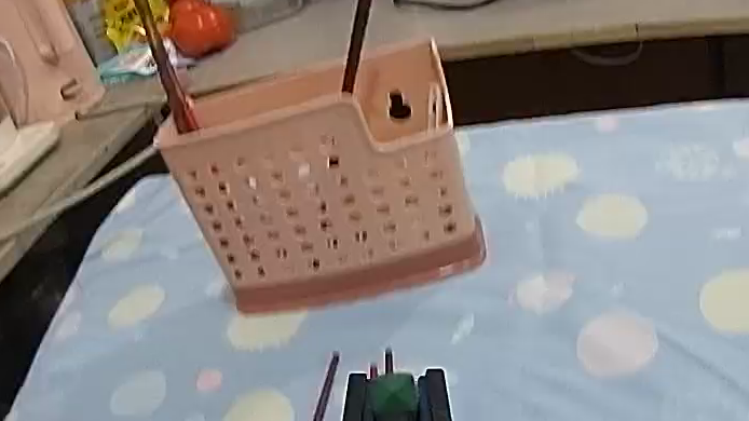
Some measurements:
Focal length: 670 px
<question>To bring the pink basket at pixel (318, 194) over to the blue dotted cloth at pixel (732, 331), does the robot need to move it down or up in the image?</question>
<answer>Down.</answer>
<question>Determine if the blue dotted cloth at pixel (732, 331) sits right or left of the pink basket at pixel (318, 194) in the picture.</question>
<answer>Right.</answer>
<question>From what you can see, is the pink basket at pixel (318, 194) narrow enough to fit between fingers opened to 10 cm? Write 1 for yes and 0 for no.</question>
<answer>0</answer>
